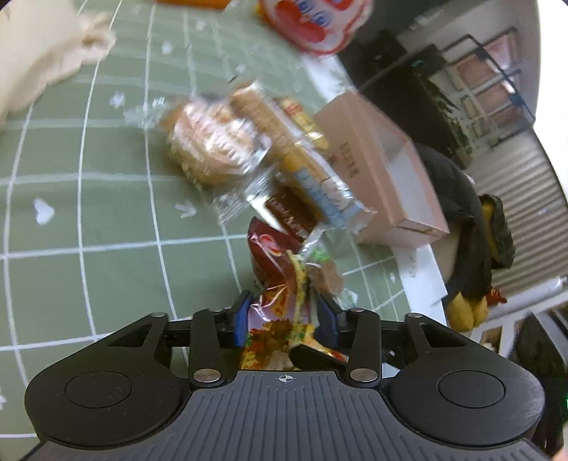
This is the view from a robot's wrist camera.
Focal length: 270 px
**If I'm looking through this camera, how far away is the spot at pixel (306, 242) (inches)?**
approximately 9.4 in

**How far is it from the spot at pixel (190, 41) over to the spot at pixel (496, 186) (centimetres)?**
approximately 459.0 cm

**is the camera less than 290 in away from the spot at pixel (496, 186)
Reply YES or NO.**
YES

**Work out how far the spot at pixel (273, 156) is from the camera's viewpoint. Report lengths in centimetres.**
approximately 22.4 cm

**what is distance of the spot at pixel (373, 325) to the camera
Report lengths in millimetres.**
approximately 86 mm

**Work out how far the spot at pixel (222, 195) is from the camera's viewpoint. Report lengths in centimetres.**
approximately 18.8 cm

